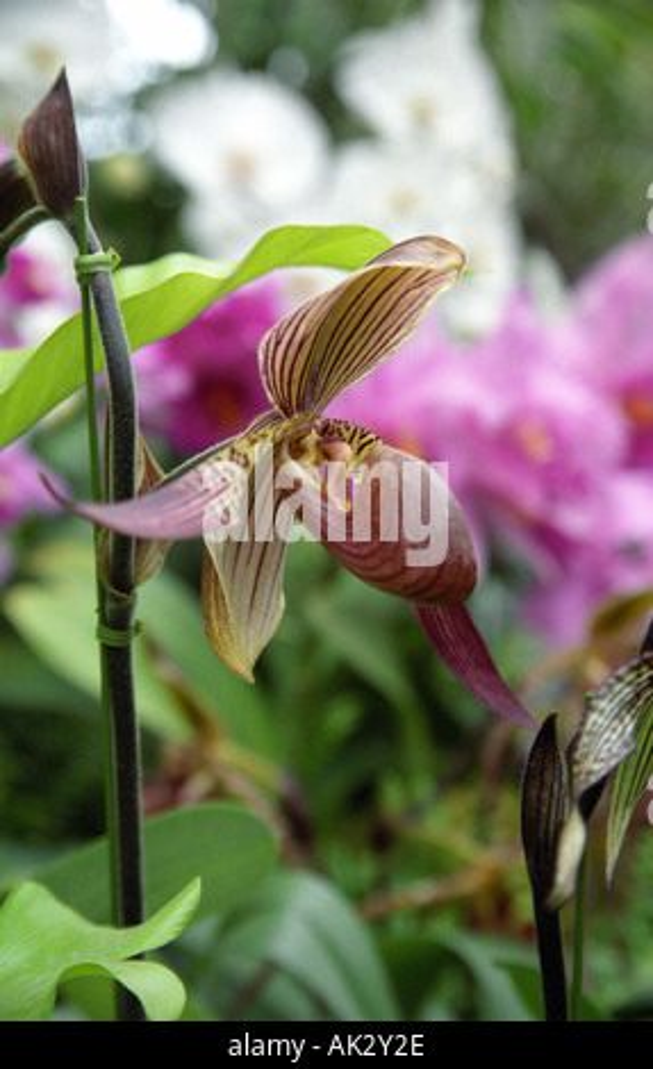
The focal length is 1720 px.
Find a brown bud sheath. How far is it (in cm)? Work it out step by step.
Location: (53, 153)
Endpoints: (60, 73), (62, 221)
Apparent size = √((62 - 60)² + (221 - 73)²) = 148 px
True size ≈ 3.5 cm
Depth = focal length × true size / apparent size = 1720 × 3.5 / 148 = 40.7 cm
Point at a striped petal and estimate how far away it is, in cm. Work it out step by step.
Location: (185, 492)
Endpoints: (98, 526), (280, 435)
Apparent size = √((280 - 98)² + (526 - 435)²) = 203 px
True size ≈ 4.6 cm
Depth = focal length × true size / apparent size = 1720 × 4.6 / 203 = 39.0 cm
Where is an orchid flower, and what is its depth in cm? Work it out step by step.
Location: (303, 478)
Endpoints: (249, 678), (353, 274)
Apparent size = √((353 - 249)² + (678 - 274)²) = 417 px
True size ≈ 10.1 cm
Depth = focal length × true size / apparent size = 1720 × 10.1 / 417 = 41.7 cm
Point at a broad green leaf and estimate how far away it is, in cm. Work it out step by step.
Location: (176, 860)
Endpoints: (39, 881), (274, 840)
Apparent size = √((274 - 39)² + (881 - 840)²) = 239 px
True size ≈ 7.4 cm
Depth = focal length × true size / apparent size = 1720 × 7.4 / 239 = 53.3 cm
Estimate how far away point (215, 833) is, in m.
0.537
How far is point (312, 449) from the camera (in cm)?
43.3
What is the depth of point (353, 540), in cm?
39.8
